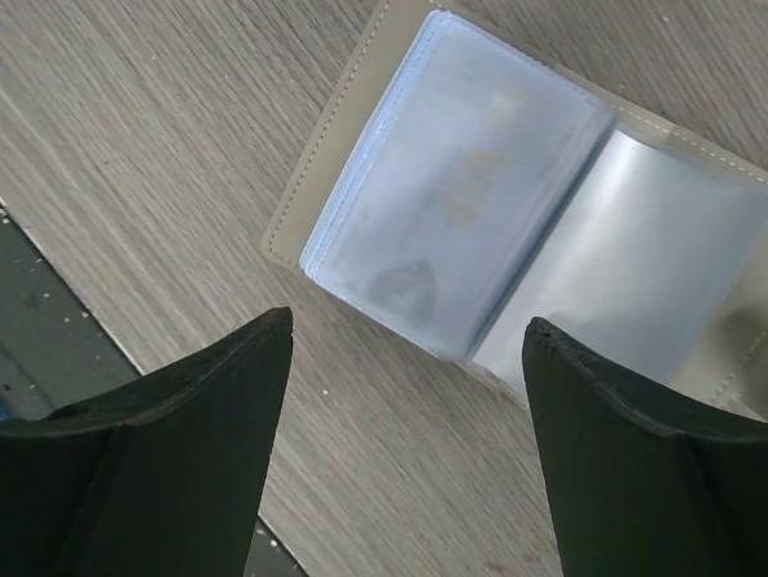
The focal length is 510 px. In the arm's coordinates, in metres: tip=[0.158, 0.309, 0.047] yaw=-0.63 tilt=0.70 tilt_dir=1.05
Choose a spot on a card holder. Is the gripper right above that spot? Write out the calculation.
Card holder: pixel (464, 202)
Going straight down, the gripper lands at: (410, 309)
Gap right in the picture ≈ 0.016 m
Gap up in the picture ≈ 0.035 m
Picture right, in the arm's axes = (cos(yaw), sin(yaw)) = (cos(-0.63), sin(-0.63)) = (0.808, -0.589)
Picture up, in the arm's axes = (-sin(yaw), cos(yaw)) = (0.589, 0.808)
Move = gap right × picture right + gap up × picture up = 0.016 × (0.808, -0.589) + 0.035 × (0.589, 0.808) = (0.034, 0.019) m
Target = tip + move = (0.158, 0.309) + (0.034, 0.019) = (0.192, 0.328) m
Distance to move = √(0.034² + 0.019²) = 0.039 m
Lined up (within 0.02 m)? 0.039 ≥ 0.02, so no
